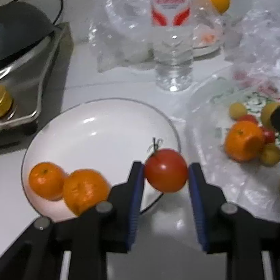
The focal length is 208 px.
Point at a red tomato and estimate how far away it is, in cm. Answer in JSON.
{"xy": [166, 174], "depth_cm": 11.2}
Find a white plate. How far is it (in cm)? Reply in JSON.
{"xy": [98, 132], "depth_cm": 25.9}
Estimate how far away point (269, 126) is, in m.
0.14
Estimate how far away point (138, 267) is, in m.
0.14
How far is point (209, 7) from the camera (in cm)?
39.4
